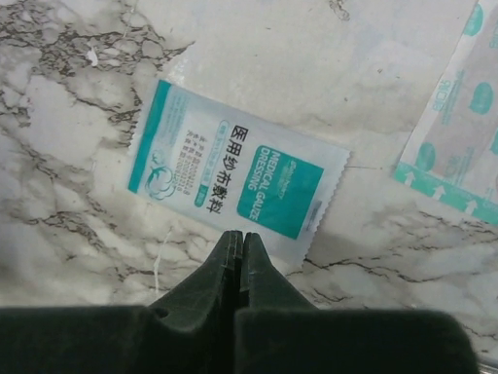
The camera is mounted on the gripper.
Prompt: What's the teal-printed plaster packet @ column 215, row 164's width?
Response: 5.7 cm

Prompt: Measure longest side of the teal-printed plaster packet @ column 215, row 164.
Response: 10.4 cm

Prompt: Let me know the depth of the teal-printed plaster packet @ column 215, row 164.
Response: 18.7 cm

